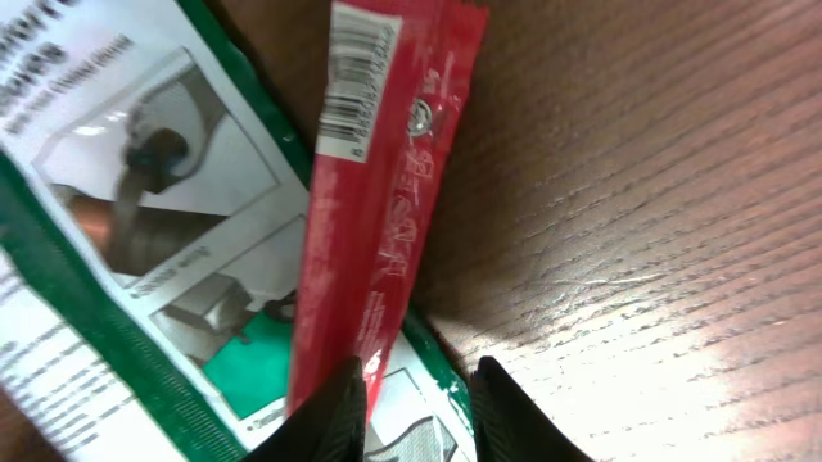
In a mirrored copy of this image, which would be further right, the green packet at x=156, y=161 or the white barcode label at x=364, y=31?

The green packet

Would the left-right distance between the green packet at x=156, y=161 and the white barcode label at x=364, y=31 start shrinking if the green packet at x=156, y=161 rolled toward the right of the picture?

Yes

